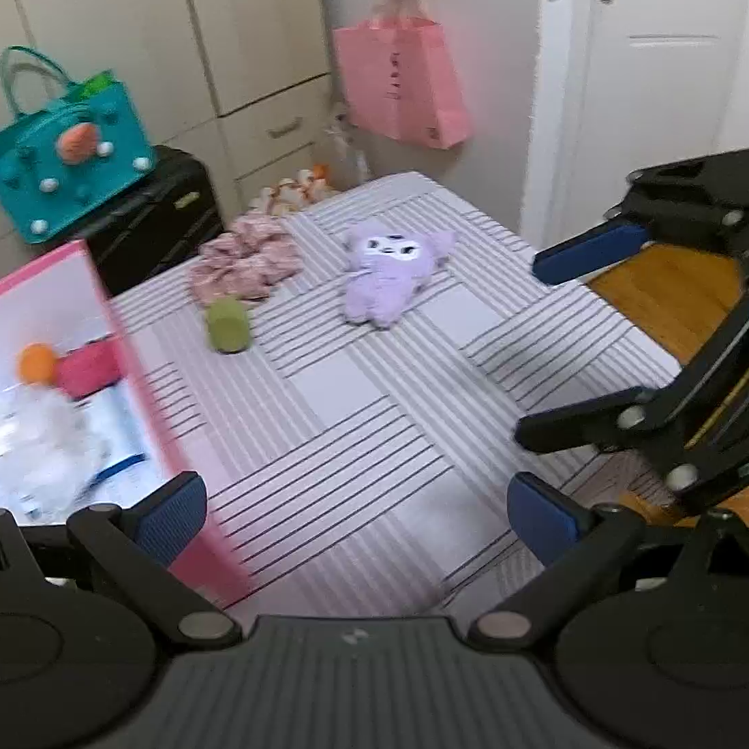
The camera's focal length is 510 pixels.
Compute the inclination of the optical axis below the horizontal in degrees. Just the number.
52

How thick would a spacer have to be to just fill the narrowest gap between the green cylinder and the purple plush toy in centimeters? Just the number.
8

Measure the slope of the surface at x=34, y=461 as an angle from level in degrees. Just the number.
34

